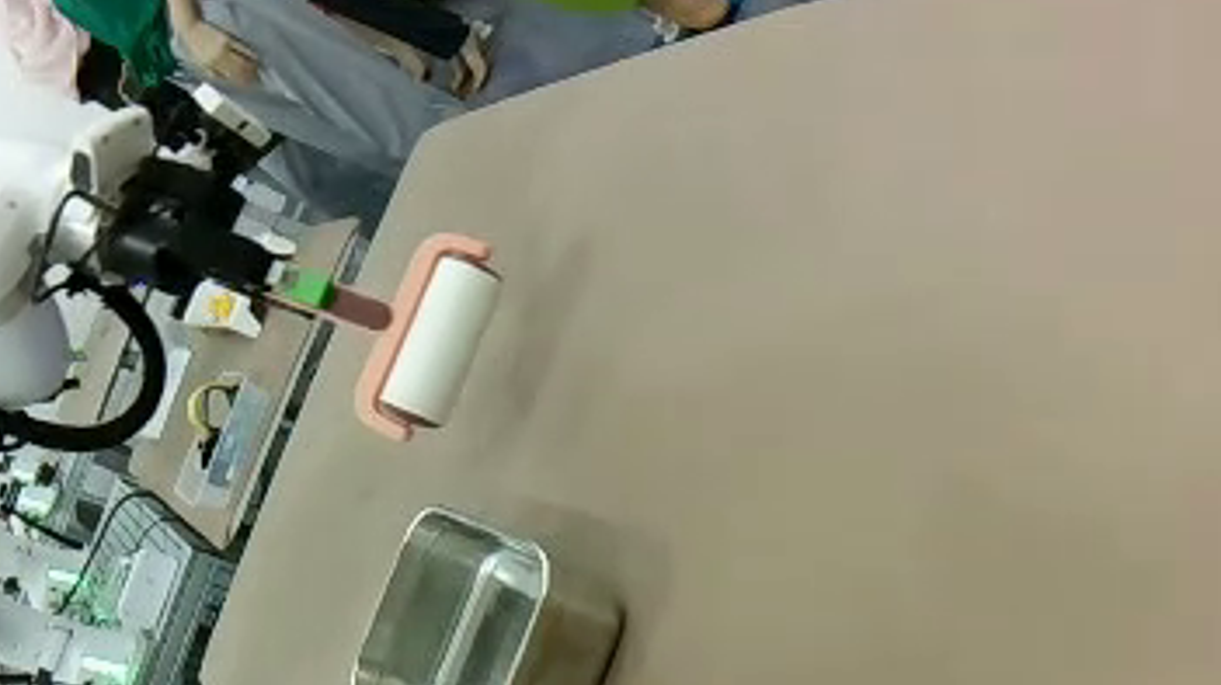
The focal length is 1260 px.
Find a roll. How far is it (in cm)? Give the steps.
Position in the image: (433, 363)
Edges: (410, 416), (475, 266)
Span in the image = sqrt((475 - 410)^2 + (416 - 266)^2) = 163 px
Actual span: about 10.1 cm
Depth = focal length * actual span / span in the image = 1260 * 10.1 / 163 = 78.1 cm
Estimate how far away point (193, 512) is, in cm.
225.2
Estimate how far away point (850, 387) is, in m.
0.54
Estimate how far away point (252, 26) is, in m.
2.30
